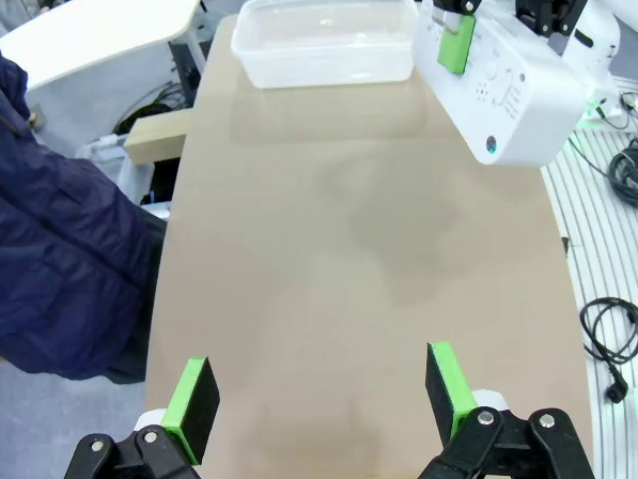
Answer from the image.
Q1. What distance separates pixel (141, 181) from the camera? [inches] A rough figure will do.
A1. 66 in

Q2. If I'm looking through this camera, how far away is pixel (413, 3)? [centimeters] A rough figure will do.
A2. 62 cm

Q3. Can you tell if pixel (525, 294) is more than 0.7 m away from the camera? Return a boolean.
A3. false

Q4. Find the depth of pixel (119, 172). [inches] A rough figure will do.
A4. 71 in

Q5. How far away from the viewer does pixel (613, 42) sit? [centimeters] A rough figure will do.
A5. 57 cm

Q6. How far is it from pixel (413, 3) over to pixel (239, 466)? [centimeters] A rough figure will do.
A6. 80 cm

